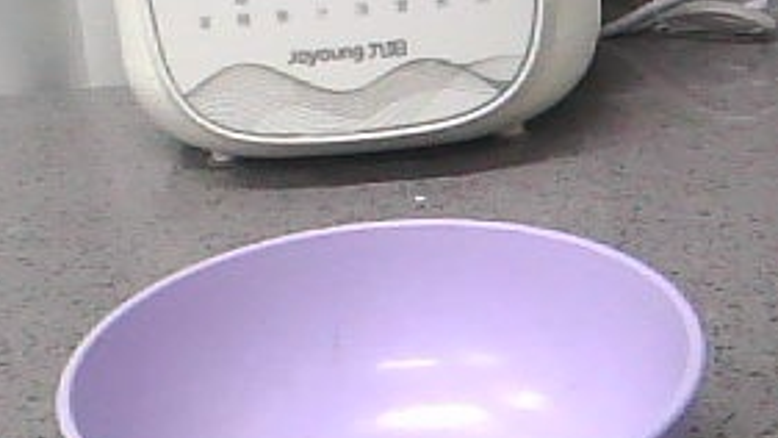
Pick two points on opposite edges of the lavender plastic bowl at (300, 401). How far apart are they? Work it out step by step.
Physical size ~ 12.6 cm
Edge pixels: (59, 393), (687, 415)
Size in the image = sqrt((687 - 59)**2 + (415 - 393)**2) = 628 px
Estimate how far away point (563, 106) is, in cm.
59.8
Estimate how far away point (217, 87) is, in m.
0.525
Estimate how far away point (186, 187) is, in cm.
56.2
